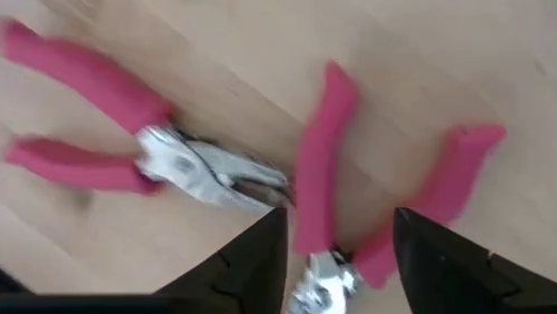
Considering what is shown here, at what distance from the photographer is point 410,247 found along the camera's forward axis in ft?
0.29

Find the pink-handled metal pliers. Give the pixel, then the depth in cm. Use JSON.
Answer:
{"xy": [320, 198], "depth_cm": 14.4}

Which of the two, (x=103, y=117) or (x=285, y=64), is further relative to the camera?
(x=103, y=117)

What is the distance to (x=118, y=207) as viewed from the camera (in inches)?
7.53

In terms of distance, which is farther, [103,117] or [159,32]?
[103,117]

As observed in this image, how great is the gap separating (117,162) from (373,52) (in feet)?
0.40

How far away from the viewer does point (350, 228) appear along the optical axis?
0.497ft

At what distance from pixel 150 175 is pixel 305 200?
7.0 centimetres

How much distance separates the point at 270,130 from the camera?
0.495 feet

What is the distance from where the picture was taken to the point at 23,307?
36mm

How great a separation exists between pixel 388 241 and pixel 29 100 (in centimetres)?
18.8

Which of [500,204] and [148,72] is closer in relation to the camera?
[500,204]

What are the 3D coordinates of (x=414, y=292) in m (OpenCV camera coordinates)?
(0.034, 0.034, 0.087)

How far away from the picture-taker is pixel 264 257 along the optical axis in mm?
72

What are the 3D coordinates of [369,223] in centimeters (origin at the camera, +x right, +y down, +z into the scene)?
(3.8, 2.8, 14.8)

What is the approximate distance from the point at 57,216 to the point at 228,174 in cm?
12.1

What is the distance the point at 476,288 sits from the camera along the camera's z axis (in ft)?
0.20

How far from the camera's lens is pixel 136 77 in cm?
16.5
